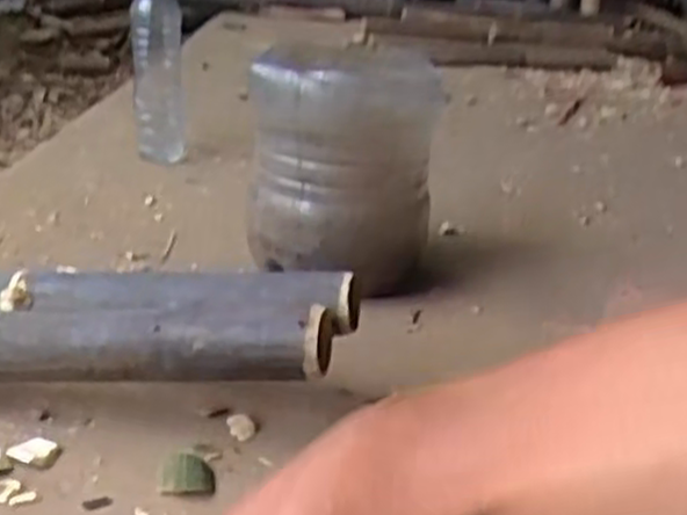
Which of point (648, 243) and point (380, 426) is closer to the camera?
point (380, 426)

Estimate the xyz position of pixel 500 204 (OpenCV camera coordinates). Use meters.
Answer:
(0.244, -0.082, 1.437)

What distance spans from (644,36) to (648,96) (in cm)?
30.0

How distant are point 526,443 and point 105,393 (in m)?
0.718

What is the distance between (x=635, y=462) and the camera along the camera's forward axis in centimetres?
22.5

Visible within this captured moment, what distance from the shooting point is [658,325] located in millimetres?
251

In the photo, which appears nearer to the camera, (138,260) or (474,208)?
(138,260)

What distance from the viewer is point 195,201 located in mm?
1448

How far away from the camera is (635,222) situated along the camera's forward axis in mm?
1380

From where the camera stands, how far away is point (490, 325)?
109.6 cm

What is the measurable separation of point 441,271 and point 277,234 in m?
0.218

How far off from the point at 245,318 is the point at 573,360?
1.836 ft

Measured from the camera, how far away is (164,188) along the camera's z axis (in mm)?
1537

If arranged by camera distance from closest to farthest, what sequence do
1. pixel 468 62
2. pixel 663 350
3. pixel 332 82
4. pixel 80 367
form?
1. pixel 663 350
2. pixel 80 367
3. pixel 332 82
4. pixel 468 62

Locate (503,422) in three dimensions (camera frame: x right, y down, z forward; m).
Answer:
(0.044, 0.046, 0.255)

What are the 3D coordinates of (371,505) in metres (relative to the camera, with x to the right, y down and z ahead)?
(0.008, 0.068, 0.250)

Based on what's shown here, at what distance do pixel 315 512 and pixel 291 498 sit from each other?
0.011 m

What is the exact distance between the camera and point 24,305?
898mm

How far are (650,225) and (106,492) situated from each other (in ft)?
3.018

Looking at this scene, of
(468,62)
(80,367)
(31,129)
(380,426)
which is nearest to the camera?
(380,426)

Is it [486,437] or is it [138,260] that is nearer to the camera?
[486,437]

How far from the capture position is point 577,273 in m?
1.247

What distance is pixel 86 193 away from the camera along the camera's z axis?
4.650ft
